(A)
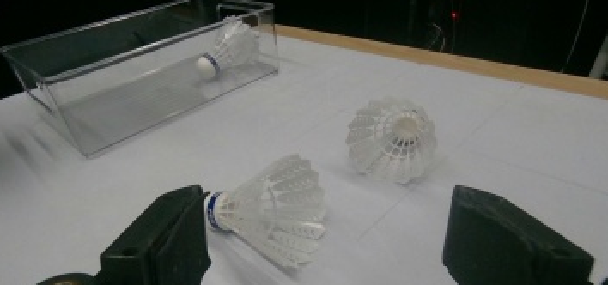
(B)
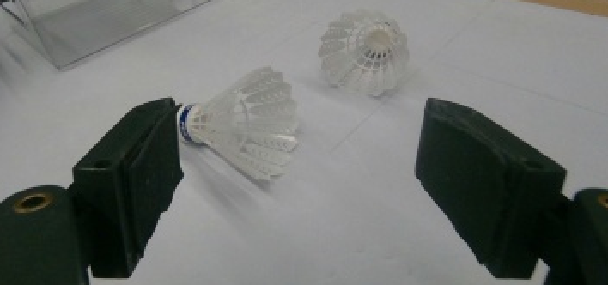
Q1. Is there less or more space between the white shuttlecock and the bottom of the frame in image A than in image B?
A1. less

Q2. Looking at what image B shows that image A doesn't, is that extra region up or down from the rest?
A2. down

